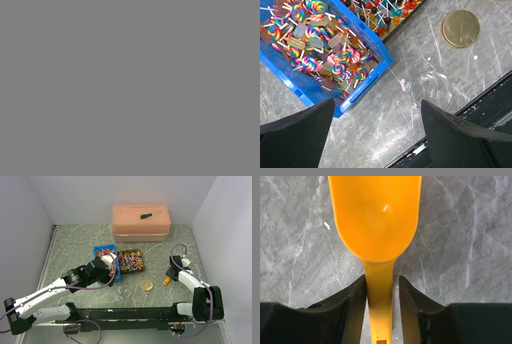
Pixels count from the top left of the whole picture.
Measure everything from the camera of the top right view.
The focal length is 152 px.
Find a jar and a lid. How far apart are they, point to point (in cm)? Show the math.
Jar: at (429, 89), depth ≈ 34.0 cm
Lid: at (460, 28), depth ≈ 33.2 cm
Gap across the image ≈ 15.0 cm
Depth gap = 34.0 - 33.2 = 0.8 cm
Distance = √(gap across the image² + depth gap²) = √(15.0² + 0.8²) = 15.0 cm
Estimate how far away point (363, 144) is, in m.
0.338
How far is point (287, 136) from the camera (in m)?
0.077
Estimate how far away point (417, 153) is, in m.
0.337
